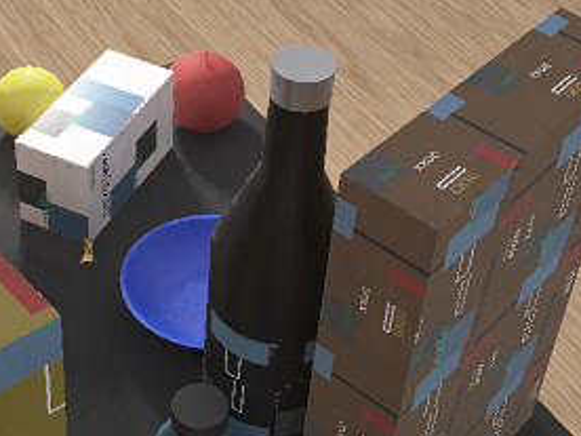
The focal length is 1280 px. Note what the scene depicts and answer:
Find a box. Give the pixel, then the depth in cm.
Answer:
(451, 289), 57.9 cm

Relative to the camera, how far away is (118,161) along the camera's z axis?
91.3cm

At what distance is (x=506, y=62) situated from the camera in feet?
2.037

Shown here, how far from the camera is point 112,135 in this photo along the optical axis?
89.1 centimetres

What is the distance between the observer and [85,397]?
0.814 meters

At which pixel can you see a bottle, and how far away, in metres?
(274,281), 0.633 metres

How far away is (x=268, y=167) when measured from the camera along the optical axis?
0.616m
